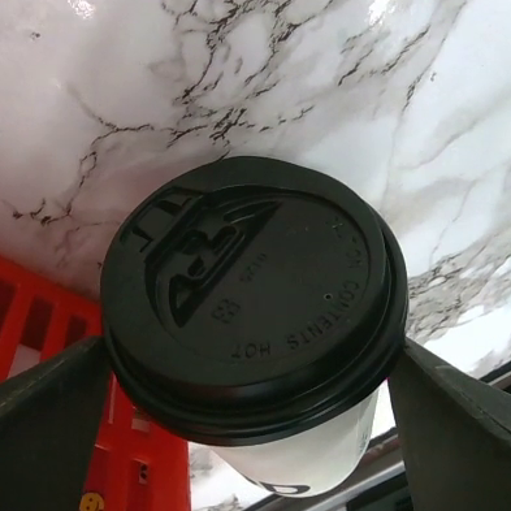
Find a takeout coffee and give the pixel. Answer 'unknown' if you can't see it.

[254, 288]

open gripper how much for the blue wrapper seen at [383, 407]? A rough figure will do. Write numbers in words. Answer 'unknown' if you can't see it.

unknown

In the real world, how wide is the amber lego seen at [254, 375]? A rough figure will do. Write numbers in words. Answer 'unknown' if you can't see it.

unknown

